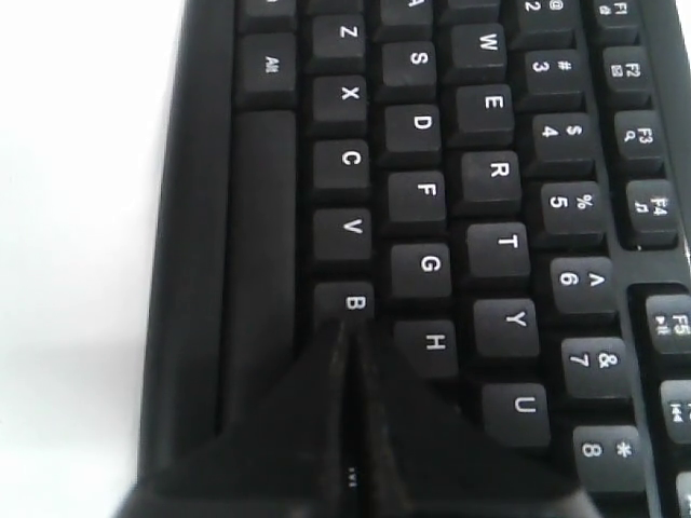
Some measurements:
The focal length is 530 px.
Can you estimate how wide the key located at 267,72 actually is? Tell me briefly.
Maybe 16 mm.
